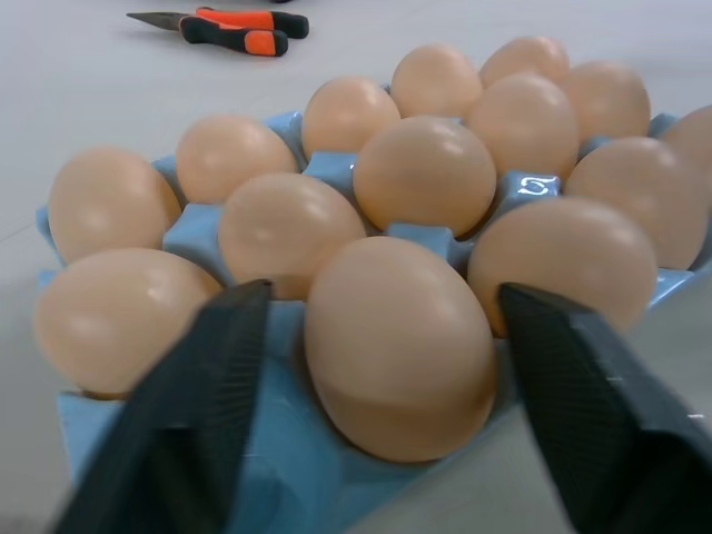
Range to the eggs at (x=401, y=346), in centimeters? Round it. 8
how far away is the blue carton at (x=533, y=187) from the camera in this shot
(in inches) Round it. 5
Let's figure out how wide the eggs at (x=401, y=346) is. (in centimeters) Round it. 4
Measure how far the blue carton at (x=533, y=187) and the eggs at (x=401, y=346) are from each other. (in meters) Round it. 0.08
